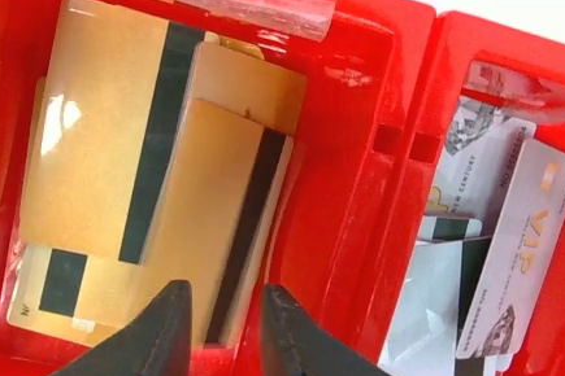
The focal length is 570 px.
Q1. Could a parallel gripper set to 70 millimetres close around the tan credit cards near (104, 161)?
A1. Yes

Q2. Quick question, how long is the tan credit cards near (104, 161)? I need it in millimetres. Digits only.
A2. 84

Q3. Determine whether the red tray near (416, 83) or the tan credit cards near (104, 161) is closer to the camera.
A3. red tray

